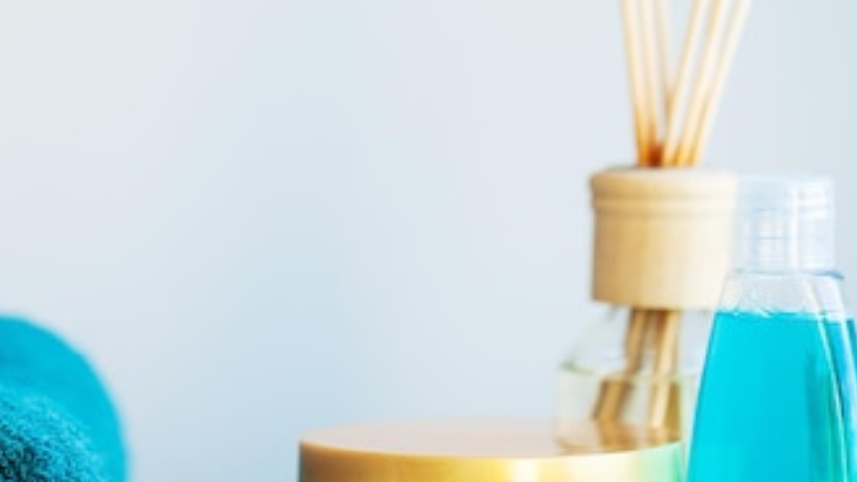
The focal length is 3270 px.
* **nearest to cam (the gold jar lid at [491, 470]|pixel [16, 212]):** the gold jar lid at [491, 470]
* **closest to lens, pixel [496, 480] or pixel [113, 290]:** pixel [496, 480]
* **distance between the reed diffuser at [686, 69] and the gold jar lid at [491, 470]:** 16 centimetres
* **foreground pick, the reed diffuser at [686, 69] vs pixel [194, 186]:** the reed diffuser at [686, 69]
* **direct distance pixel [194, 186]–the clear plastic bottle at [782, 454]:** 38 centimetres
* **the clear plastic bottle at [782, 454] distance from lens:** 84 centimetres
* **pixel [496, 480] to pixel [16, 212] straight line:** 39 centimetres
